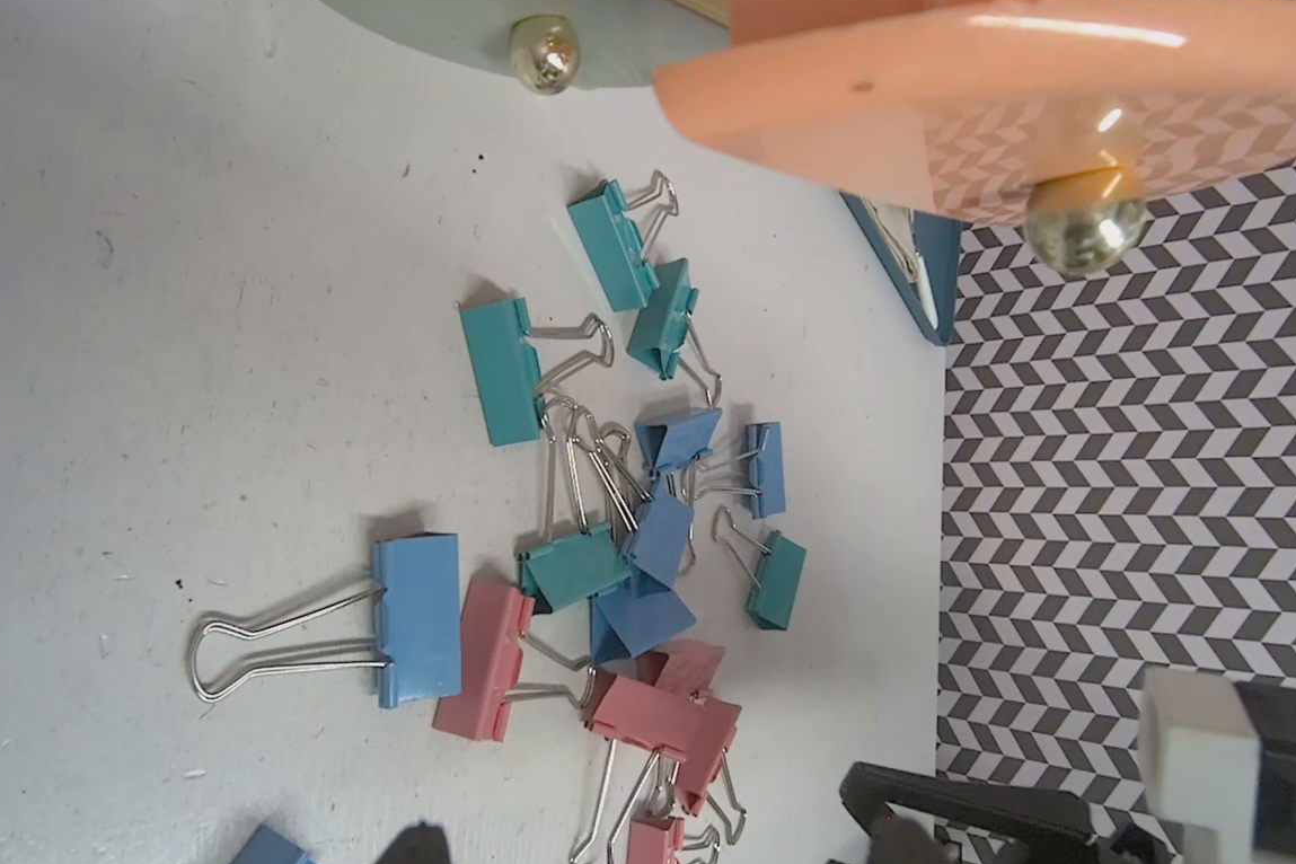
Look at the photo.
Prompt: Please work out how wide the blue clip near (420, 562) is. Use millimetres. Roughly is fine.
Response: roughly 28 millimetres

Prompt: Compute the depth of the blue clip near (420, 562) in camera coordinates. Use millimetres. Roughly is fine.
Response: roughly 253 millimetres

Prompt: From the camera, how far is the pink clip near (495, 613), in millimetres? Roughly is fine.
Response: roughly 280 millimetres

